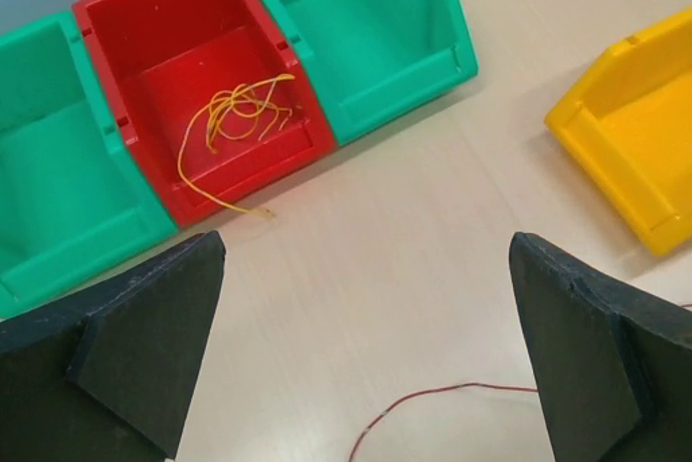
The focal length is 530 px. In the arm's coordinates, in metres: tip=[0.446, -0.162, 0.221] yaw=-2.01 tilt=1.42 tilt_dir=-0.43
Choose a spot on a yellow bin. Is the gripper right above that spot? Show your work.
Yellow bin: pixel (671, 123)
Where the gripper would land: (402, 377)
Offset right in the picture: about 0.205 m
Offset up in the picture: about 0.175 m
Picture right, in the arm's axes = (cos(yaw), sin(yaw)) = (cos(-2.01), sin(-2.01)) = (-0.425, -0.905)
Picture up, in the arm's axes = (-sin(yaw), cos(yaw)) = (0.905, -0.425)
Move = offset right * picture right + offset up * picture up = 0.205 * (-0.425, -0.905) + 0.175 * (0.905, -0.425) = (0.071, -0.260) m
New position = tip + move = (0.446, -0.162) + (0.071, -0.260) = (0.517, -0.422) m
Distance to move = sqrt(0.071^2 + (-0.260)^2) = 0.270 m
Lined up (within 0.02 m)? 0.270 >= 0.02, so no
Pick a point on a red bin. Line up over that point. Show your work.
Red bin: pixel (186, 33)
Where the gripper would land: (402, 377)
Offset right in the picture: about -0.172 m
Offset up in the picture: about 0.267 m
Picture right, in the arm's axes = (cos(yaw), sin(yaw)) = (cos(-2.01), sin(-2.01)) = (-0.425, -0.905)
Picture up, in the arm's axes = (-sin(yaw), cos(yaw)) = (0.905, -0.425)
Move = offset right * picture right + offset up * picture up = -0.172 * (-0.425, -0.905) + 0.267 * (0.905, -0.425) = (0.315, 0.042) m
New position = tip + move = (0.446, -0.162) + (0.315, 0.042) = (0.761, -0.120) m
Distance to move = sqrt(0.315^2 + 0.042^2) = 0.318 m
Lined up to begin with (within 0.02 m)? 0.318 >= 0.02, so no
